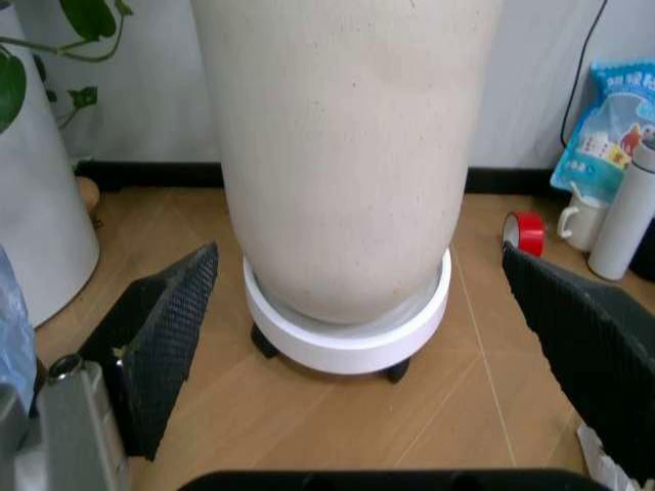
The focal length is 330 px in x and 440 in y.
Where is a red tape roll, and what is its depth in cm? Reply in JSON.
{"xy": [524, 232], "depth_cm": 70.1}
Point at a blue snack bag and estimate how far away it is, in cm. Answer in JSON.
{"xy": [597, 155], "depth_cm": 73.4}
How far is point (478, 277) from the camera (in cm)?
73.5
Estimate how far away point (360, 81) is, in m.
0.319
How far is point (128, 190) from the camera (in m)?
1.016
